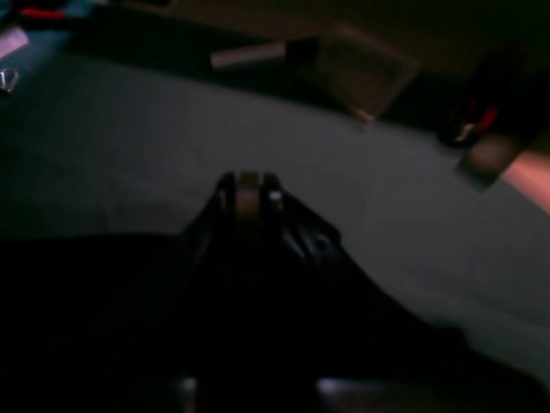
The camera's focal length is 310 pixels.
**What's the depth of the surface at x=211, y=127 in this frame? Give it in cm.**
That's 36.3 centimetres.

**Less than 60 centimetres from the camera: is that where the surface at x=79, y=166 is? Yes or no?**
Yes.

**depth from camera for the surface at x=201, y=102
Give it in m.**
Close to 0.378 metres.

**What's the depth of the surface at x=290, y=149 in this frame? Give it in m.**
The surface at x=290, y=149 sits about 0.349 metres away.

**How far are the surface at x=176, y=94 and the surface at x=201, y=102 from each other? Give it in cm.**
Somewhere around 3.6 centimetres.

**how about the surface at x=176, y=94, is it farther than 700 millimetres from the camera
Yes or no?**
No.

